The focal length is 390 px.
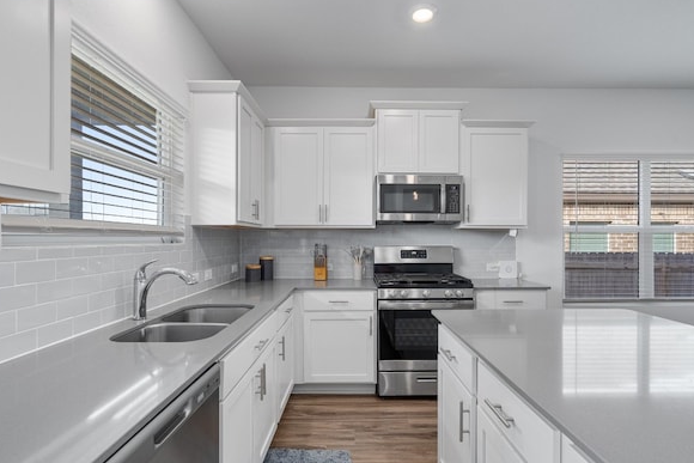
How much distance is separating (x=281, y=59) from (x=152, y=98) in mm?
1316

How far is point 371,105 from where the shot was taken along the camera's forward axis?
3331 millimetres

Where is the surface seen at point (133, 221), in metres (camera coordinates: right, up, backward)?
(-1.10, 0.05, -2.06)

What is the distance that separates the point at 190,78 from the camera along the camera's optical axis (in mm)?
2649

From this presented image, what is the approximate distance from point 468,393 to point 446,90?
3072 millimetres

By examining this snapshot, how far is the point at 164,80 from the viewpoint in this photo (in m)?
2.27

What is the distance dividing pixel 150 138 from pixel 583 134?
3739 millimetres

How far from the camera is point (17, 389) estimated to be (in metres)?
0.99

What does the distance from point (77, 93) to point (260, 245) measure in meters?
2.26

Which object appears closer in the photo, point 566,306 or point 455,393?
point 455,393

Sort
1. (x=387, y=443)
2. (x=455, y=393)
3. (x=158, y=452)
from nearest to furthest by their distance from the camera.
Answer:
1. (x=158, y=452)
2. (x=455, y=393)
3. (x=387, y=443)

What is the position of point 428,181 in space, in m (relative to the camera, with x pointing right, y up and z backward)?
(0.69, 0.42, -3.31)

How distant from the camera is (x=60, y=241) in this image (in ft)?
4.90

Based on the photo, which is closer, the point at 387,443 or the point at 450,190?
the point at 387,443

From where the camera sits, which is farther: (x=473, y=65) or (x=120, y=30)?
(x=473, y=65)

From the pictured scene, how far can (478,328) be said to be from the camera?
1.58 m

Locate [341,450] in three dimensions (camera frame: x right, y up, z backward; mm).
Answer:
(-31, -1292, -2290)

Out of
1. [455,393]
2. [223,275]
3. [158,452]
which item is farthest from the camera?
[223,275]

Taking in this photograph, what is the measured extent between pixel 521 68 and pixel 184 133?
2.75 metres

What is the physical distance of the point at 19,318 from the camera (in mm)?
1265

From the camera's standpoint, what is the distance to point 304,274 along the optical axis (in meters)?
3.71

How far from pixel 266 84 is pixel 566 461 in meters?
3.68

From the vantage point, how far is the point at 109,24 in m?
1.77
